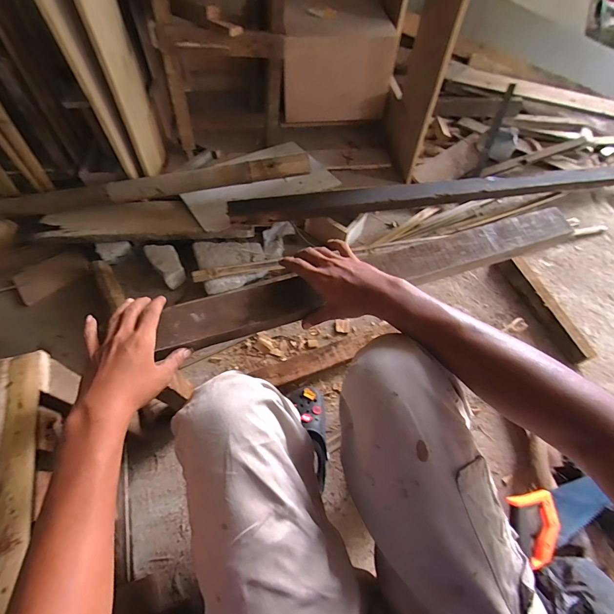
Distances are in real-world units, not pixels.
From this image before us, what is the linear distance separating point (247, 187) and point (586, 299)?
114.6cm

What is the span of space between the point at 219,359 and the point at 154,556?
43.7cm

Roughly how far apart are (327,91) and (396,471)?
1.505 m

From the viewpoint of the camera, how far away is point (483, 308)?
1010mm

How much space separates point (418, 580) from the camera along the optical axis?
0.336 meters

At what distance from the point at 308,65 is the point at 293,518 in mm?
1571

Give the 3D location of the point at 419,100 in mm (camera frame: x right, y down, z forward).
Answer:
(359, -658, 1057)

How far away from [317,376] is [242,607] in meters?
0.584

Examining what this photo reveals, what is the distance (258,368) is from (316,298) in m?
0.471

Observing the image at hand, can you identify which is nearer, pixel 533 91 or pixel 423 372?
pixel 423 372

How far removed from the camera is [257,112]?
1.387 meters

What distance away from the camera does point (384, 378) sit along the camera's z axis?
0.366 meters

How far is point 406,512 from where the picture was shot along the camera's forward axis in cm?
34.4

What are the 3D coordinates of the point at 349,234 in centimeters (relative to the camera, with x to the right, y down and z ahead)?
(13.2, -22.6, 103.3)

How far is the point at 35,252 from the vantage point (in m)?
0.995

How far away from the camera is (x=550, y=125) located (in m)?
1.402

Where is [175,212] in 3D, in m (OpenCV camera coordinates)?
(-0.411, -0.298, 1.040)

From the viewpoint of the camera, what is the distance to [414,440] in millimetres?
345

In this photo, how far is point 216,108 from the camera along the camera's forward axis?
1.417 m

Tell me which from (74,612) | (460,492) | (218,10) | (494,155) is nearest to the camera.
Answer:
(74,612)

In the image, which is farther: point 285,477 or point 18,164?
point 18,164

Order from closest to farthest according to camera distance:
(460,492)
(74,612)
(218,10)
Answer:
(74,612) → (460,492) → (218,10)

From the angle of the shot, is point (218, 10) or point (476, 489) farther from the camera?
point (218, 10)
